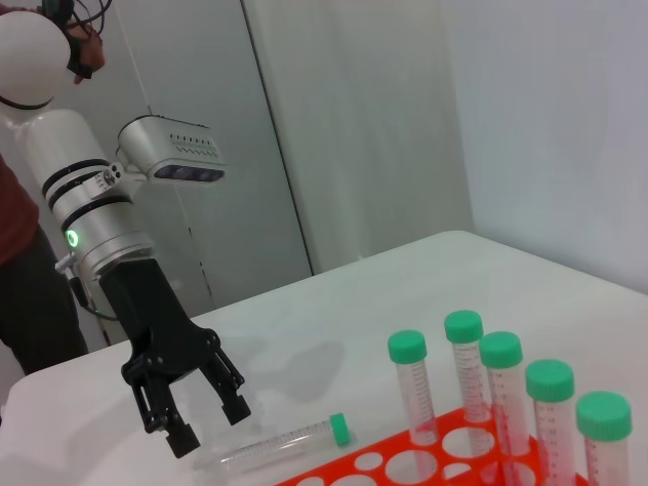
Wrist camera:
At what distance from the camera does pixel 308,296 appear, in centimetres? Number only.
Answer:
77.8
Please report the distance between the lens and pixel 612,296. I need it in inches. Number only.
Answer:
24.5
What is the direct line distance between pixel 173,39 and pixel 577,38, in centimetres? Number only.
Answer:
170.8
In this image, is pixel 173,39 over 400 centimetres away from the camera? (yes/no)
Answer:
no
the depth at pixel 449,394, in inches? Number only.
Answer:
20.7
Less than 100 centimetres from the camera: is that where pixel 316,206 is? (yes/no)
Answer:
no
